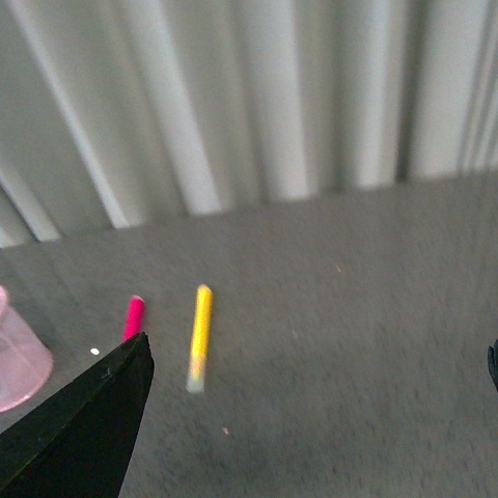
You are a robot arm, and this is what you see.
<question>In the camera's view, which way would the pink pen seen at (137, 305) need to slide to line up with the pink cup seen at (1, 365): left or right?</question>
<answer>Left</answer>
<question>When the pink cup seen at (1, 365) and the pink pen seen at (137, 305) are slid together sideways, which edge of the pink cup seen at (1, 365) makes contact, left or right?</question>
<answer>Right</answer>
